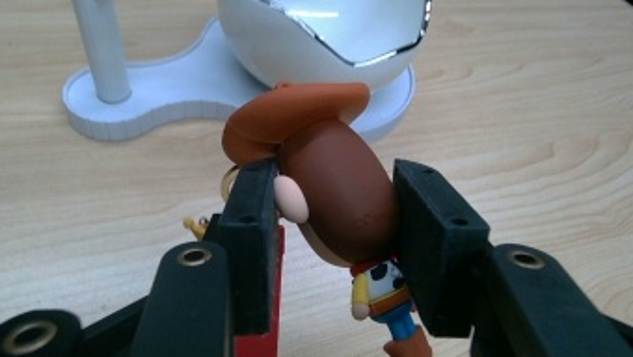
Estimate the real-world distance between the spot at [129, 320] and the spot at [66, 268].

Estimated: 6 in.

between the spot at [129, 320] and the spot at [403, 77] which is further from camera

It would be the spot at [403, 77].

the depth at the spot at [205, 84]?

It's about 11 in away.

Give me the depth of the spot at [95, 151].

About 9 in.

